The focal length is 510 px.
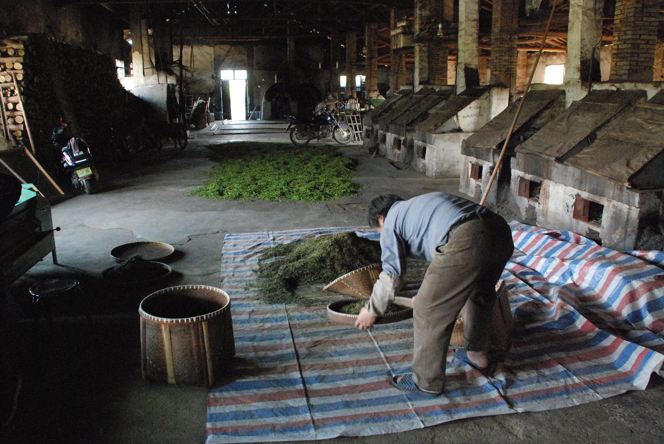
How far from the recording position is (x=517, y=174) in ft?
23.3

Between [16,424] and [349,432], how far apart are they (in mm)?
1829

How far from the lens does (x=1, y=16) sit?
36.5 ft

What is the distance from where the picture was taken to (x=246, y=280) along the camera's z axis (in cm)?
490

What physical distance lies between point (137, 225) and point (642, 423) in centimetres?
615

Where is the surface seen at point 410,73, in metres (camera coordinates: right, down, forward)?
(4.29, -8.12, 27.58)

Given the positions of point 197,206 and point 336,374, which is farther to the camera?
point 197,206

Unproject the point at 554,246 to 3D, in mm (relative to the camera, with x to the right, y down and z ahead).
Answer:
(2317, 257, 5281)

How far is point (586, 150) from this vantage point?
18.9 feet

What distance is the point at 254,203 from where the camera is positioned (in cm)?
824

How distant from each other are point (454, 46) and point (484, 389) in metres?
15.9

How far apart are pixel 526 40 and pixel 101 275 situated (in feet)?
58.5

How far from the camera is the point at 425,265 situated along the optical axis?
17.0ft

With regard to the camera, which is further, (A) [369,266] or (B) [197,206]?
(B) [197,206]

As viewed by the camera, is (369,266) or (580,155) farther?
(580,155)

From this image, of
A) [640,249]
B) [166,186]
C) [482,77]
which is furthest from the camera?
[482,77]

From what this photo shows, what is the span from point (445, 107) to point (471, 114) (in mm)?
783

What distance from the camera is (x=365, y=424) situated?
2.78 metres

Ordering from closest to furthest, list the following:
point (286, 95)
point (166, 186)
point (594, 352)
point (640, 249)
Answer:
point (594, 352) → point (640, 249) → point (166, 186) → point (286, 95)

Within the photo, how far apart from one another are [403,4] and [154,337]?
16.5 m

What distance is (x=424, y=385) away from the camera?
3.00 meters

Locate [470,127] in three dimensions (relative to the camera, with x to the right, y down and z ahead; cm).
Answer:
(280, -192, 1022)

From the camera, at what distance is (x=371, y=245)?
5.16m
